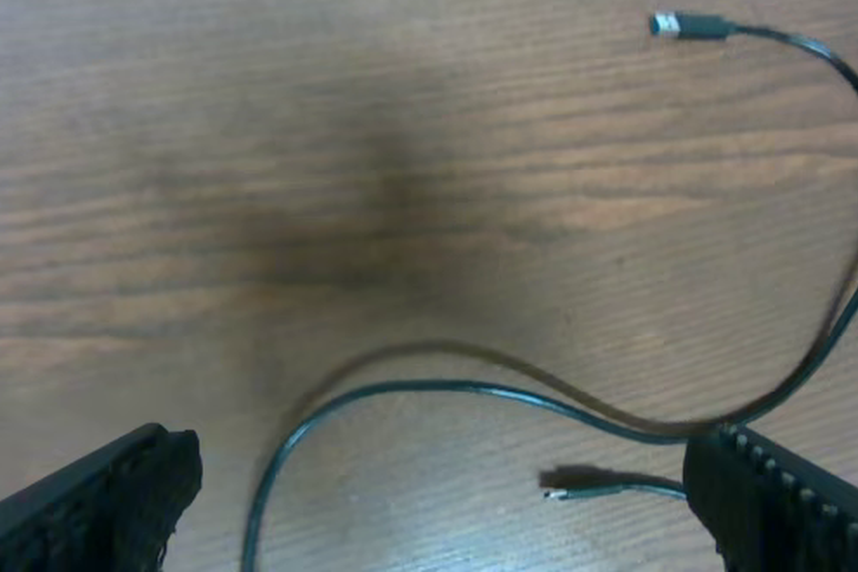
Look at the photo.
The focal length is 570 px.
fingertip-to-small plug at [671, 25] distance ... 286 mm
